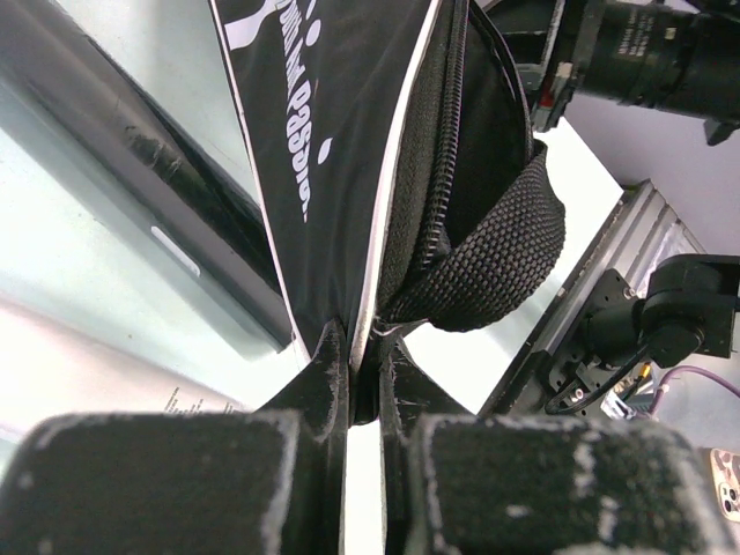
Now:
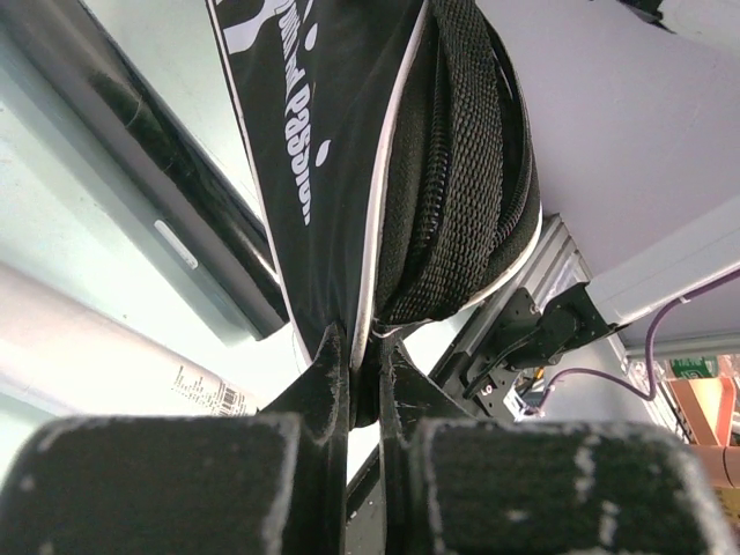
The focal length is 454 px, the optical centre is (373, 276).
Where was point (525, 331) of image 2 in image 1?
[619, 320]
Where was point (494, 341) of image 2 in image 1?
[580, 335]
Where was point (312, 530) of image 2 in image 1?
on the gripper
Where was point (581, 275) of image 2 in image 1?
[687, 249]
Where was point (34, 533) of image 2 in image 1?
on the gripper
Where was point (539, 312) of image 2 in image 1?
[636, 297]
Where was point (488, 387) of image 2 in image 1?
[578, 392]
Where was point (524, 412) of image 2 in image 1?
[630, 419]
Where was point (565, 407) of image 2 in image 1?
[688, 411]
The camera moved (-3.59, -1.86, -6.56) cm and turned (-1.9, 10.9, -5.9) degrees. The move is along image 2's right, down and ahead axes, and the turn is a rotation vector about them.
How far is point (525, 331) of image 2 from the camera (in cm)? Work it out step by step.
Match in image 1: (619, 320)
Lens distortion: small
Corrected for the turn = (619, 320) rotated by (1.9, -10.9, 5.9) degrees = (512, 321)
Disparity in x = 512 - 525 = -13 px
Pixels from centre = 512 - 373 = 139 px
Depth = (focal length × move right - pixels from centre × move ahead) / disparity = (454 × (-3.59) - 139 × (-6.56)) / (-13) = (-1629.86 - (-911.84)) / (-13) = -718.02 / (-13) = 55.2 cm
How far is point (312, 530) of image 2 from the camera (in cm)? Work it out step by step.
Match in image 1: it moves with the camera, so can't triangulate
Depth by eye ≈ 4.5 cm
